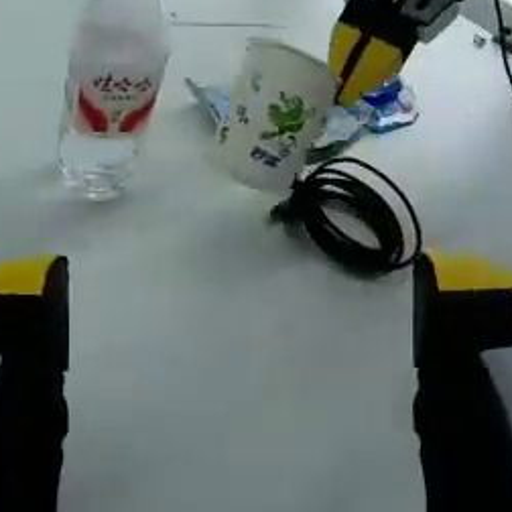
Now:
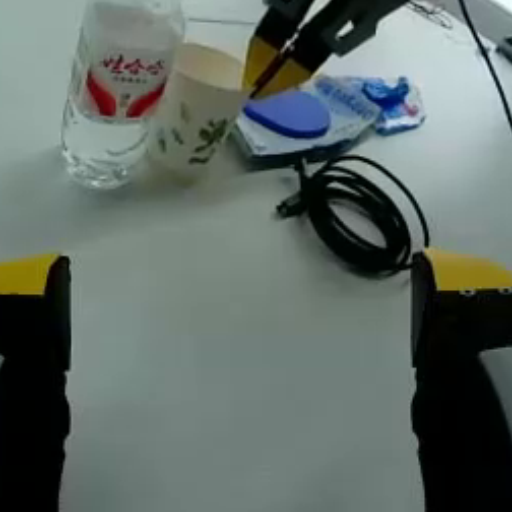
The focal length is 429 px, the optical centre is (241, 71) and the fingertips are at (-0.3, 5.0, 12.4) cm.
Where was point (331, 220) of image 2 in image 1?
[323, 223]
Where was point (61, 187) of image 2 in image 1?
[59, 200]
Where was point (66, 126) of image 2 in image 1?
[61, 142]
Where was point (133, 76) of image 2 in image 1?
[122, 93]
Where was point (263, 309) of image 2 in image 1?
[258, 312]
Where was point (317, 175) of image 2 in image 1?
[311, 178]
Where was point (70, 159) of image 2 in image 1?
[67, 173]
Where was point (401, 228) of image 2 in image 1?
[394, 229]
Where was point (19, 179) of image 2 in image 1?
[17, 193]
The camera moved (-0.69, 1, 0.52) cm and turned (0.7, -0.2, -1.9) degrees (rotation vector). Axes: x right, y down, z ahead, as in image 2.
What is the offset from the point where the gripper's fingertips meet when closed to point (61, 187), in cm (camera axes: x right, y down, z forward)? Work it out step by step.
Match in image 1: (59, 200)
Lens distortion: too large to triangulate
Depth by eye ~ 25.5 cm
Right of the camera ~ -11.7 cm
Down from the camera ~ 7.6 cm
Offset = (right, down, depth) - fingertips = (-11.7, 7.6, 25.5) - (-0.3, 5.0, 12.4) = (-11.4, 2.6, 13.1) cm
If I closed now, would that point be between the fingertips? no
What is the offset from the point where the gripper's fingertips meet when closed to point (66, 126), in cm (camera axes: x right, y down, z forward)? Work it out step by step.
Match in image 1: (61, 142)
Lens distortion: large, but it has little effect on this depth
Corrected for the turn = (61, 142) rotated by (-0.7, 0.2, 1.9) degrees = (60, 141)
Disparity in y = 141 - 126 = 15 px
Pixels from centre = 141 - 71 = 70 px
Depth = (focal length * move down - pixels from centre * move ahead) / disparity = (429 * 1 - 70 * 0.52) / 15 = (429 - 36.4) / 15 = 392.6 / 15 = 26.2 cm
Right of the camera ~ -11.5 cm
Down from the camera ~ 3.6 cm
Offset = (right, down, depth) - fingertips = (-11.5, 3.6, 26.2) - (-0.3, 5.0, 12.4) = (-11.2, -1.4, 13.8) cm
If I closed now, would that point be between the fingertips? no
